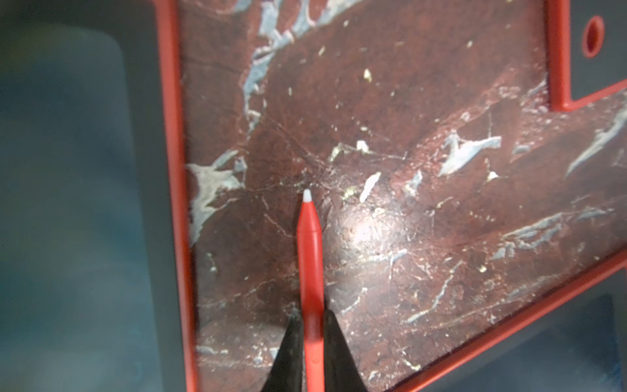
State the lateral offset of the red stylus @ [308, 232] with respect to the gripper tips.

Left by 0.2 centimetres

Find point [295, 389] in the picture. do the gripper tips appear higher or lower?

Higher

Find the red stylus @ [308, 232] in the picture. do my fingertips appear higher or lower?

Lower

